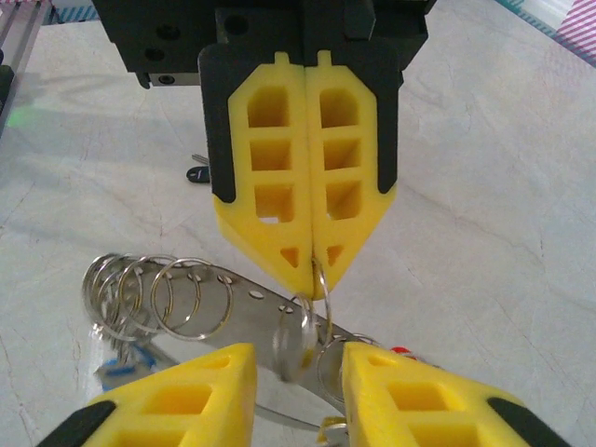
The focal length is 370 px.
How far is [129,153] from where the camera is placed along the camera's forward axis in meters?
0.356

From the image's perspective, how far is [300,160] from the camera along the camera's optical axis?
0.094 m

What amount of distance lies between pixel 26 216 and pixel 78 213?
0.141 ft

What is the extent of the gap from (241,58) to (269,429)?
20.1 centimetres

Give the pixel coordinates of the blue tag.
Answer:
[116, 371]

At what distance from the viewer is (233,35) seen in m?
0.089

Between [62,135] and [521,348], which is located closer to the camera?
[521,348]

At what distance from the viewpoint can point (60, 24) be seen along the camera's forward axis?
524 millimetres

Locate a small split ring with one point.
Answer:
(296, 335)

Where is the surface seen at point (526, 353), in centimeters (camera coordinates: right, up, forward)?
(15.4, -8.5, 24.0)

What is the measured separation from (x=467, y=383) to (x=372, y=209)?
1.89 inches

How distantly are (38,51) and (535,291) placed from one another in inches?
24.39

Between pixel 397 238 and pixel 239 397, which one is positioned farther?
pixel 397 238

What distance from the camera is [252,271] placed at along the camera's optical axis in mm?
276

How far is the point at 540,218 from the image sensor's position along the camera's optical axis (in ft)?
1.021

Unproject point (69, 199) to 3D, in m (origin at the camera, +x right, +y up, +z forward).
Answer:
(-0.196, 0.022, 0.318)

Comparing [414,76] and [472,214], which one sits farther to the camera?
[414,76]

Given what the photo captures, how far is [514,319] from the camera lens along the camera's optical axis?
25.4 cm

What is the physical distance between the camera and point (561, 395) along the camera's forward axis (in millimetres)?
224
